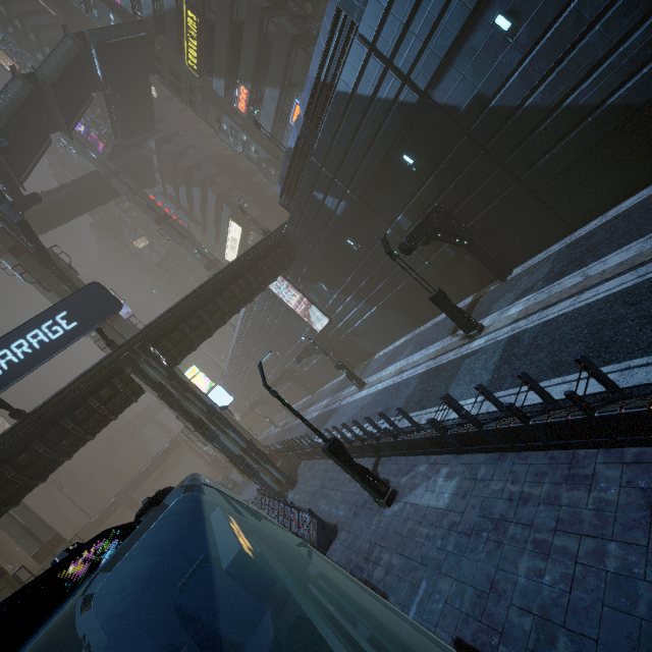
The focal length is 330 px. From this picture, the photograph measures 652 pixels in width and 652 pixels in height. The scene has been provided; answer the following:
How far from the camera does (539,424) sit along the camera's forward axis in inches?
243

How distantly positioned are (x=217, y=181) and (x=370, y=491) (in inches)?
1984

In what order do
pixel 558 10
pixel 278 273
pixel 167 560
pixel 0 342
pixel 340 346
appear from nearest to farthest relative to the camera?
1. pixel 167 560
2. pixel 558 10
3. pixel 0 342
4. pixel 278 273
5. pixel 340 346

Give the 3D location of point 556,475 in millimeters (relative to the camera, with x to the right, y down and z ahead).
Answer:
(4192, 2711, 5922)

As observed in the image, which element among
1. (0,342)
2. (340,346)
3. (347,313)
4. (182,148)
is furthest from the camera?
(182,148)

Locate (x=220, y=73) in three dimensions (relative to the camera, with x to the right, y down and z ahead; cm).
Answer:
(-977, -2337, 3022)

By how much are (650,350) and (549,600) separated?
192 inches

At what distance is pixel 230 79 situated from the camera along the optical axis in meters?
30.3

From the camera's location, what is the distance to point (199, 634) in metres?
2.66

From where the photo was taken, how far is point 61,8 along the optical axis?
47406 mm

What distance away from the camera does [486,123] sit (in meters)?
12.5

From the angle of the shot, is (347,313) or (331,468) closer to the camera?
(331,468)

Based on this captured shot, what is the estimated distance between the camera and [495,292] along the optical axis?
50.6ft

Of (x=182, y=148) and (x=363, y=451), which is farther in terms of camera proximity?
(x=182, y=148)

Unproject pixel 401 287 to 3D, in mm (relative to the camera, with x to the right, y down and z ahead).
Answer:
(4845, -2439, 20812)

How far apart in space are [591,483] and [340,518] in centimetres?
827

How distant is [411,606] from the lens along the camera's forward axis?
20.9ft

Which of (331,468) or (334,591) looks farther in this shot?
(331,468)

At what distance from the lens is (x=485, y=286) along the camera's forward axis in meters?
17.4

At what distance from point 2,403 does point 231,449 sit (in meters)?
10.1

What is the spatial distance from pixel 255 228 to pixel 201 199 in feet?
33.0

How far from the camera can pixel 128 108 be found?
3731cm

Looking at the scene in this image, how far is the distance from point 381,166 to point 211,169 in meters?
40.8
